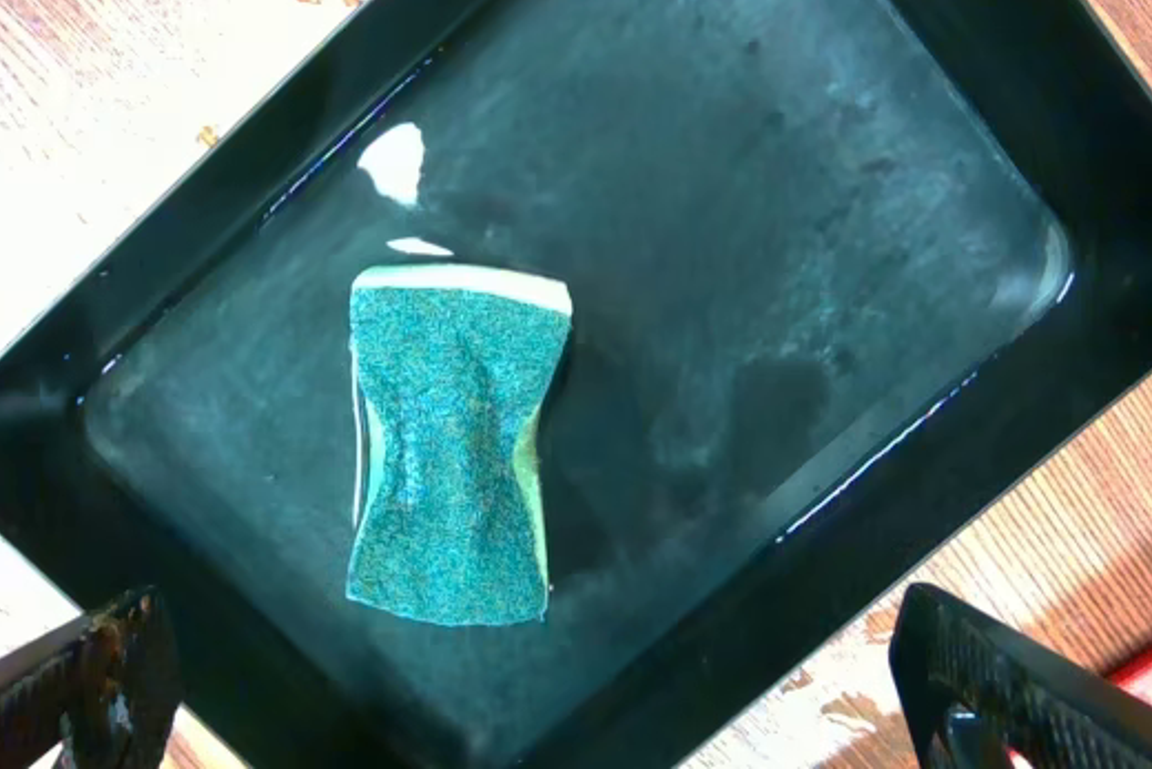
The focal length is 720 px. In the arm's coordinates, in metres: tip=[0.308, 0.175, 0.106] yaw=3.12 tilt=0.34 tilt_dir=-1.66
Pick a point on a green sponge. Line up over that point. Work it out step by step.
Green sponge: pixel (453, 457)
Going straight down, the gripper lands at: (525, 473)
Offset right in the image ≈ -0.017 m
Offset up in the image ≈ 0.005 m
Image right, in the arm's axes = (cos(yaw), sin(yaw)) = (cos(3.12), sin(3.12)) = (-1.000, 0.022)
Image up, in the arm's axes = (-sin(yaw), cos(yaw)) = (-0.022, -1.000)
Move = offset right × image right + offset up × image up = -0.017 × (-1.000, 0.022) + 0.005 × (-0.022, -1.000) = (0.017, -0.005) m
Goal = tip + move = (0.308, 0.175) + (0.017, -0.005) = (0.325, 0.170) m
Distance to move = √(0.017² + (-0.005)²) = 0.018 m
Lined up already (within 0.02 m)? 0.018 < 0.02, so yes
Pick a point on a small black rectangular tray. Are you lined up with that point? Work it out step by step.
Small black rectangular tray: pixel (1068, 218)
Going straight down, the gripper lands at: (525, 473)
Offset right in the image ≈ 0.156 m
Offset up in the image ≈ 0.067 m
Image right, in the arm's axes = (cos(yaw), sin(yaw)) = (cos(3.12), sin(3.12)) = (-1.000, 0.022)
Image up, in the arm's axes = (-sin(yaw), cos(yaw)) = (-0.022, -1.000)
Move = offset right × image right + offset up × image up = 0.156 × (-1.000, 0.022) + 0.067 × (-0.022, -1.000) = (-0.157, -0.064) m
Goal = tip + move = (0.308, 0.175) + (-0.157, -0.064) = (0.151, 0.111) m
Distance to move = √((-0.157)² + (-0.064)²) = 0.170 m
Lined up (within 0.02 m)? 0.170 ≥ 0.02, so no
